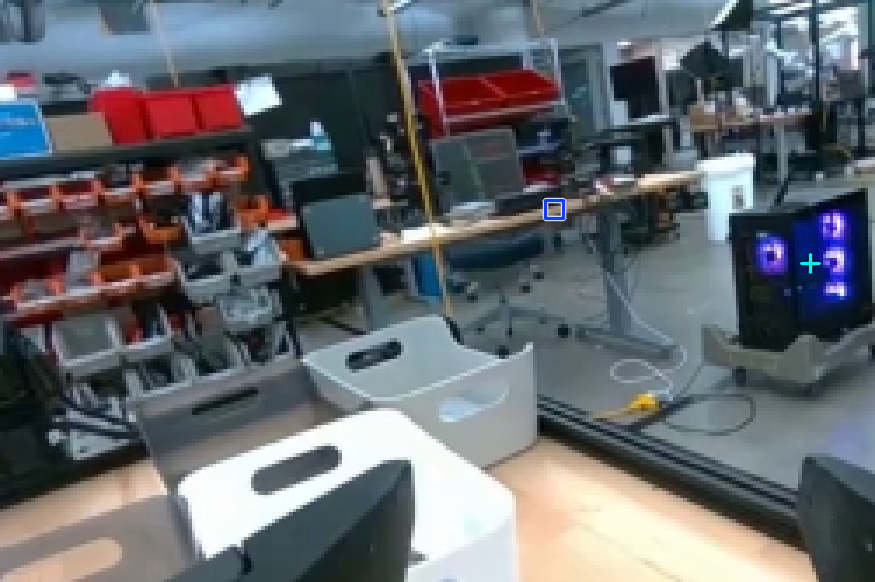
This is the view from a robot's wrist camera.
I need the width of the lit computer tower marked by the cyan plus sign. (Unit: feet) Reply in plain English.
Approximately 1.8ft.
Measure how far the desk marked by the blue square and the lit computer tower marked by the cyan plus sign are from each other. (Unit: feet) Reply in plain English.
~3.1ft
